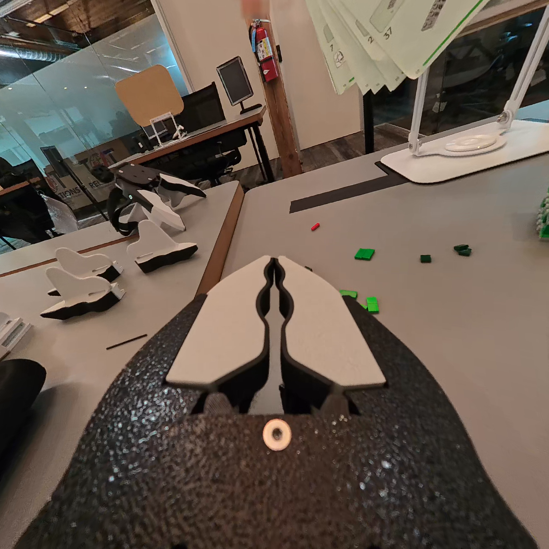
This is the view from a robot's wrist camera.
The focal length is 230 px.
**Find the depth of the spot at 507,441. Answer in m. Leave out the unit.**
0.11

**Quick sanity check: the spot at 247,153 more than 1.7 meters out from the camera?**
yes

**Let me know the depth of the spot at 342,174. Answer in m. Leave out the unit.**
0.45

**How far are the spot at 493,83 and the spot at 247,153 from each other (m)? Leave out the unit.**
2.86

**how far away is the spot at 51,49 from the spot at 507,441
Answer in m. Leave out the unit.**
4.97

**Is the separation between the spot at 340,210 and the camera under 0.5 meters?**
yes

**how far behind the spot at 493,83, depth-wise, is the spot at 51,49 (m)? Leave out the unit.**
0.71

